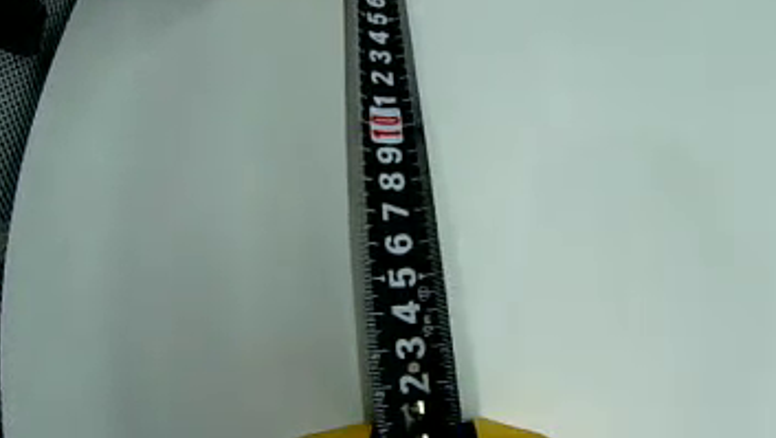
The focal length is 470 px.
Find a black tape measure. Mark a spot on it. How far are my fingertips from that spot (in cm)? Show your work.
Where the fingertips would meet: at (436, 409), depth ≈ 12.5 cm
Black tape measure: at (414, 403), depth ≈ 10.8 cm
Forward = object depth − fingertip depth = 10.8 − 12.5 = -1.7 cm
Right of the fingertips ≈ -0.6 cm
Down from the fingertips ≈ -1.0 cm
Total distance = √(forward² + right² + down²) = √((-1.7)² + (-0.6)² + (-1.0)²) = 2.1 cm
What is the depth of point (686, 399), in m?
0.120
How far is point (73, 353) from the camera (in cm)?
13.0
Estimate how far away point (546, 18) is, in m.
0.171
